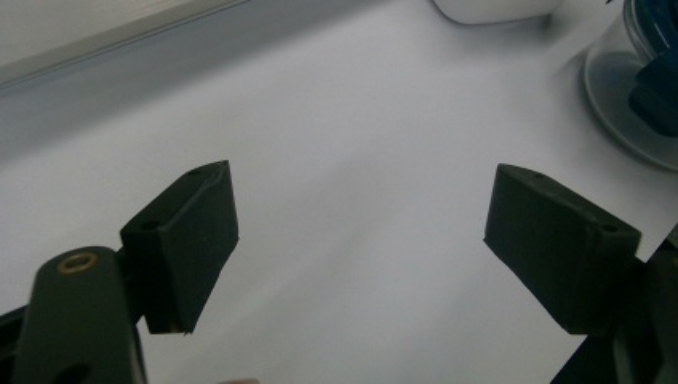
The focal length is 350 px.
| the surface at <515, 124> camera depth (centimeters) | 24.2 |
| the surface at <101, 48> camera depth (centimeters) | 20.5 |
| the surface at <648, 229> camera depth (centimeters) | 22.4 |
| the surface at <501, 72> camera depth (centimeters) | 25.9 |
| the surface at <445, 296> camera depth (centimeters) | 18.3 |
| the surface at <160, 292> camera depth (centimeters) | 7.4 |
